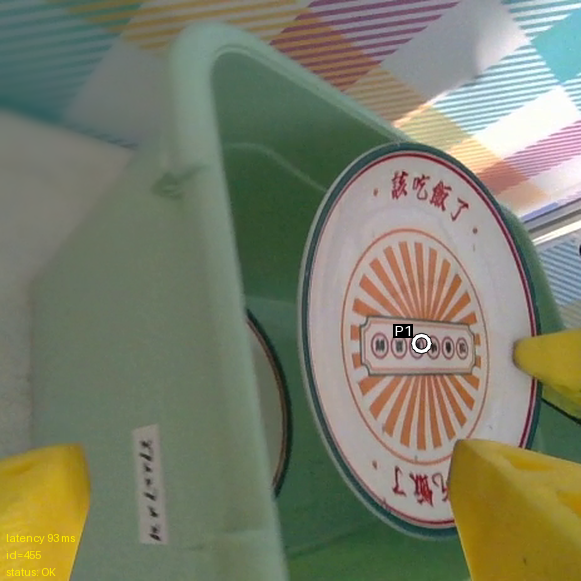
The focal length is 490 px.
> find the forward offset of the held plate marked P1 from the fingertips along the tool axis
0.133 m
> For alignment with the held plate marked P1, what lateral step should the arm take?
0.076 m to the right
